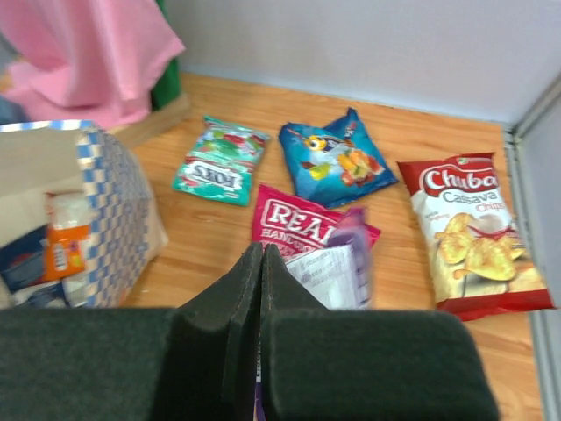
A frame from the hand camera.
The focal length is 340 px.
Put a dot at the midpoint of the blue packet seen at [336, 164] and the teal packet seen at [215, 171]: is the teal packet seen at [215, 171] to the dot's right or left? Format: JSON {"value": "left"}
Would light from a torch held at the blue packet seen at [336, 164] have to travel right or left across the picture to reach the teal packet seen at [215, 171]? Format: JSON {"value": "left"}
